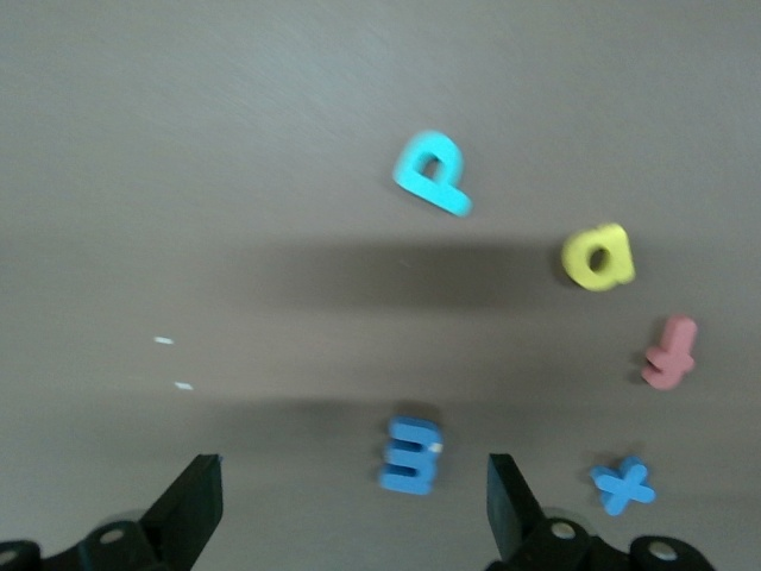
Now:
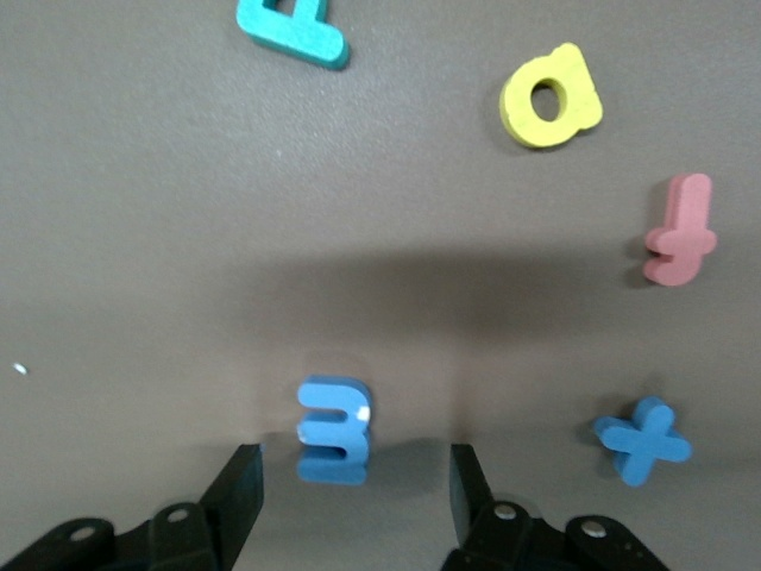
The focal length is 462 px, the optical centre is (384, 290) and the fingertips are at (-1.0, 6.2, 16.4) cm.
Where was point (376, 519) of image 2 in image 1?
[428, 518]
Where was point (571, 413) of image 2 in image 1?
[576, 461]
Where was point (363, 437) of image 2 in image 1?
[431, 464]
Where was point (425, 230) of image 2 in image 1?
[497, 329]
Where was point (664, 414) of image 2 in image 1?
[640, 470]
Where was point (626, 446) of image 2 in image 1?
[611, 488]
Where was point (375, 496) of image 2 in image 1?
[430, 503]
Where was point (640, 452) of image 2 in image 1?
[620, 493]
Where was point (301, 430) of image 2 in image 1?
[389, 454]
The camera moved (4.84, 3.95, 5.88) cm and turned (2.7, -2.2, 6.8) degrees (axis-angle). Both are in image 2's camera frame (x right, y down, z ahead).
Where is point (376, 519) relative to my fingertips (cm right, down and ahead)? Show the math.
Same point in image 1: (428, 518)
Lens distortion: small
Without the rotation = (428, 518) rotated by (-2.7, 2.2, -6.8) degrees = (476, 539)
Shift in x = 476 - 376 = 100 px
Pixels from centre = 476 - 384 = 92 px
Depth = (focal length · move right - pixels from centre · move ahead) / shift = (462 · 4.84 - 92 · 5.88) / 100 = (2236.08 - 540.96) / 100 = 1695.12 / 100 = 17.0 cm
Right of the camera = (x - centre x) · depth / focal length = (376 - 384) · 17.0 / 462 = -0.3 cm
Down from the camera = (y - centre y) · depth / focal length = (519 - 290) · 17.0 / 462 = 8.4 cm
Offset = (right, down, depth) - fingertips = (-0.3, 8.4, 17.0) - (-1.0, 6.2, 16.4) = (0.7, 2.2, 0.6) cm
If I closed now, would that point be between the fingertips? no
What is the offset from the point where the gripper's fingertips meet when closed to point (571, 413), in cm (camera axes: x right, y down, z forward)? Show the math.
Same point in image 1: (576, 461)
Lens distortion: small
Without the rotation = (576, 461) rotated by (-2.7, 2.2, -6.8) degrees = (622, 463)
Shift in x = 622 - 571 = 51 px
Pixels from centre = 622 - 384 = 238 px
Depth = (focal length · move right - pixels from centre · move ahead) / shift = (462 · 4.84 - 238 · 5.88) / 51 = (2236.08 - 1399.44) / 51 = 836.64 / 51 = 16.4 cm
Right of the camera = (x - centre x) · depth / focal length = (571 - 384) · 16.4 / 462 = 6.6 cm
Down from the camera = (y - centre y) · depth / focal length = (413 - 290) · 16.4 / 462 = 4.4 cm
Offset = (right, down, depth) - fingertips = (6.6, 4.4, 16.4) - (-1.0, 6.2, 16.4) = (7.6, -1.8, 0.0) cm
If I closed now, would that point be between the fingertips? no
